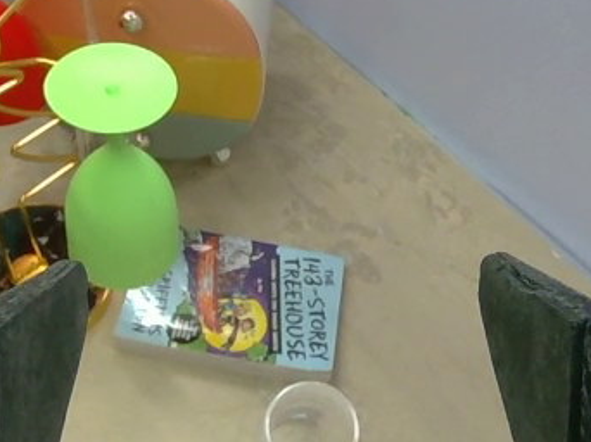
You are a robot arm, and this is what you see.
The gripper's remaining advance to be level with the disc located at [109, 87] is 21 centimetres.
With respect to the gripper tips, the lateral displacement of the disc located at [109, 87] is 10 centimetres to the left.
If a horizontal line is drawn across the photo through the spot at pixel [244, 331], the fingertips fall above it.
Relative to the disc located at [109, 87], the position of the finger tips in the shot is lower.
